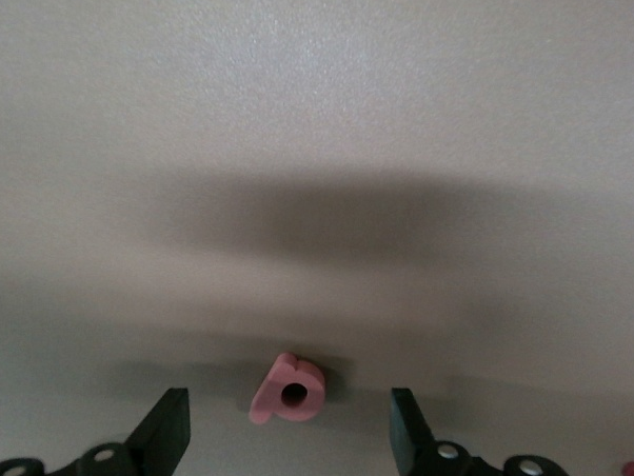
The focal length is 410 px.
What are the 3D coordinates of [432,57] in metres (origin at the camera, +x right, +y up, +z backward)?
(0.040, 0.062, -0.141)

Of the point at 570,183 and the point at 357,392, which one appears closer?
the point at 570,183

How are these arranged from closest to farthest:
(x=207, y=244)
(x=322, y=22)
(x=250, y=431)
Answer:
(x=322, y=22) < (x=207, y=244) < (x=250, y=431)

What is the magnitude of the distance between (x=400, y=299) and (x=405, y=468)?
0.062 meters

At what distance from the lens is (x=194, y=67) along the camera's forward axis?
5.73 inches

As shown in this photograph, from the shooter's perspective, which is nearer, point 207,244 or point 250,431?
point 207,244

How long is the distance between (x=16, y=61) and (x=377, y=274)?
154 mm

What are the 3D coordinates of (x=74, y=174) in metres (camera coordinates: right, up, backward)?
(-0.094, 0.025, -0.156)

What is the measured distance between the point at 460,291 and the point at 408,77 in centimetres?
8.3

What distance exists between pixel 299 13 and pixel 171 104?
5.6 centimetres

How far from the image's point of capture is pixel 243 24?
5.57 inches

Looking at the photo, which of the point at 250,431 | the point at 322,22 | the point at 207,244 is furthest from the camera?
the point at 250,431

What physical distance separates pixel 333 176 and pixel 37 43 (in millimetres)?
116

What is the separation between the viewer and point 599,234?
0.153 m

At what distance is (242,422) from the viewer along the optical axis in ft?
0.592

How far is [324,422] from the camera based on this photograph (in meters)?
0.178

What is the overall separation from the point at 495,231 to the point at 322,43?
0.093 metres

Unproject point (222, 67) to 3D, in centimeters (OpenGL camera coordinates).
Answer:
(-3.3, 6.0, -14.5)

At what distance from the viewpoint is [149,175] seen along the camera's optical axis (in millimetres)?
155

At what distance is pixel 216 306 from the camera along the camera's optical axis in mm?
167

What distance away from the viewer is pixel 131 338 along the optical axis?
0.566 ft

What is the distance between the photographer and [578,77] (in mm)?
141

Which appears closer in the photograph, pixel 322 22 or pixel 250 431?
pixel 322 22
